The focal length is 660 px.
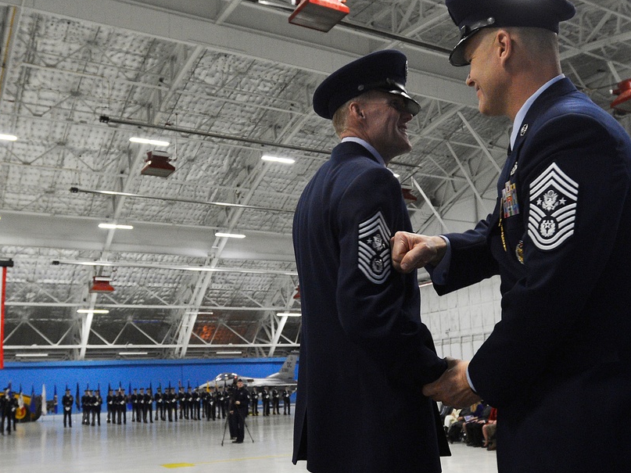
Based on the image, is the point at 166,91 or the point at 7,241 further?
the point at 7,241

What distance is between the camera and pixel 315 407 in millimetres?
1640

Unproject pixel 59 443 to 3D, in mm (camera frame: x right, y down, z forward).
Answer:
(-5559, 4506, 14307)

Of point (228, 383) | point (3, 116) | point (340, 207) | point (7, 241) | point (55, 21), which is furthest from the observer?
point (228, 383)

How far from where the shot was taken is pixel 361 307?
56.8 inches

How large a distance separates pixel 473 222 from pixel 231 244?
29.3 ft

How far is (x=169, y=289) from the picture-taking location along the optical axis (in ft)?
87.7

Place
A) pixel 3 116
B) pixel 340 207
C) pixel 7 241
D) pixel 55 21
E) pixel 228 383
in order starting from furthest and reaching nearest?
1. pixel 228 383
2. pixel 7 241
3. pixel 3 116
4. pixel 55 21
5. pixel 340 207

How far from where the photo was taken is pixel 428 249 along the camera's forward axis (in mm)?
1493

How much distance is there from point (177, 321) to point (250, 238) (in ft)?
20.0

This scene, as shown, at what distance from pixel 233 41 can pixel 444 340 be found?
50.8 feet

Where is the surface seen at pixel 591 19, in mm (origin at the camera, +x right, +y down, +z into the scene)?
(6858, -5400, 16306)

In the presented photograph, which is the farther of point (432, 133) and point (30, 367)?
point (30, 367)

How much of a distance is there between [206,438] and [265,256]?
10.6 m

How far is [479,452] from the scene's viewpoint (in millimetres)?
10001

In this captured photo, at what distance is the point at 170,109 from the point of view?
704 inches

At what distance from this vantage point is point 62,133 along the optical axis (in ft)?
61.7

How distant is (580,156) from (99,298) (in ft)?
86.9

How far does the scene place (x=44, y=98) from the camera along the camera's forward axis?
57.1 ft

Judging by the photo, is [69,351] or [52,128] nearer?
[52,128]

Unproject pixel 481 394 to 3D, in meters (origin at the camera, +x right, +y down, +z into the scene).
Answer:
(0.31, 0.29, 1.21)

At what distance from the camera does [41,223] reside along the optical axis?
22.1 m

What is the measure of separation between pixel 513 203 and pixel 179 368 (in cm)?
2837
